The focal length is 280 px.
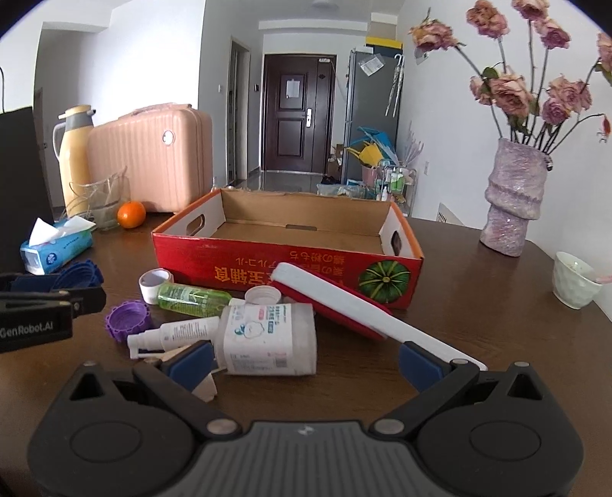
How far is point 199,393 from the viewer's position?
0.194 metres

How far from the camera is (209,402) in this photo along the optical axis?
209mm

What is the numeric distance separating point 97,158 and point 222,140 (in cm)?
300.1

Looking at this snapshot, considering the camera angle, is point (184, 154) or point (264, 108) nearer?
point (184, 154)

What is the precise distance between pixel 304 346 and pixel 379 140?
2541mm

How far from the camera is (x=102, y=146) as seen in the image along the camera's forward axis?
47.9cm

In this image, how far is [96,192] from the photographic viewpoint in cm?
48.4

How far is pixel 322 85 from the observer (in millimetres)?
3838

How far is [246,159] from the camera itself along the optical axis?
3.826 meters

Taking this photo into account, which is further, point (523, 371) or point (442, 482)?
point (523, 371)

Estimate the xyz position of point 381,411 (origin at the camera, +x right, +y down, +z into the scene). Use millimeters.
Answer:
(62, 112, 211)

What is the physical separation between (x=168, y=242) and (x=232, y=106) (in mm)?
3764

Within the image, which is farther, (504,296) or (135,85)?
(135,85)

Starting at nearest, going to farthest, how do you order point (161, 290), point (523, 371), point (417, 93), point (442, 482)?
point (442, 482) < point (523, 371) < point (161, 290) < point (417, 93)

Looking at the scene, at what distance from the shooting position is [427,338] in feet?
0.765

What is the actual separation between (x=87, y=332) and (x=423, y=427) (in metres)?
0.350

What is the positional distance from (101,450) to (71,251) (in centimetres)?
52.3

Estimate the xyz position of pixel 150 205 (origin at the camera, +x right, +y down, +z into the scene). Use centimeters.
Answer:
(-35.3, -15.9, 56.1)

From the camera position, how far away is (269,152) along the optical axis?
14.870 feet

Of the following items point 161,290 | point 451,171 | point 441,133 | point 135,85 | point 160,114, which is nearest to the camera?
point 161,290

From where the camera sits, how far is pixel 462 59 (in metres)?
0.985

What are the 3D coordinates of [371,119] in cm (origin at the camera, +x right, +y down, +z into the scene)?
(68.6, -166.0, 263.5)

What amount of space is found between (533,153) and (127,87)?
11.389 ft
